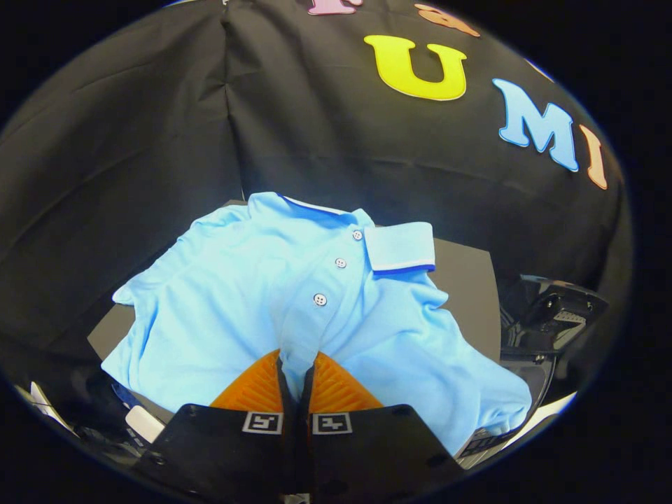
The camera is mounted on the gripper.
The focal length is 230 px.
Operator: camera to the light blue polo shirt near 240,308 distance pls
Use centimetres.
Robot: 17.4 centimetres
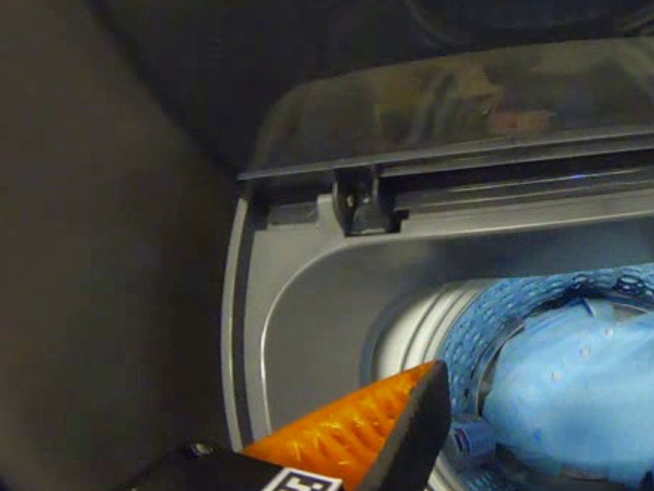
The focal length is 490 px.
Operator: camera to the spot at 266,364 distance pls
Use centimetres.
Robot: 22.4 centimetres
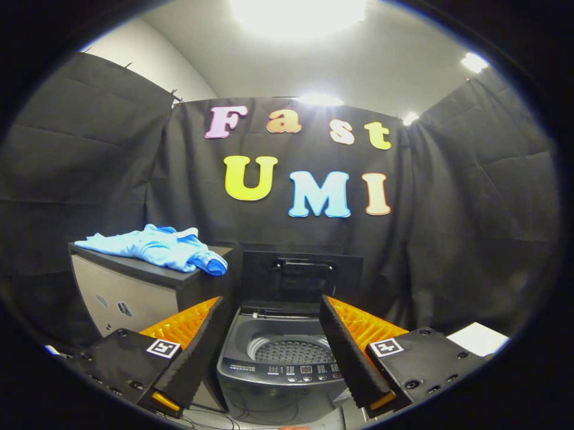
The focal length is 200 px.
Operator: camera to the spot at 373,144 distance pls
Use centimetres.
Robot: 116.6 centimetres
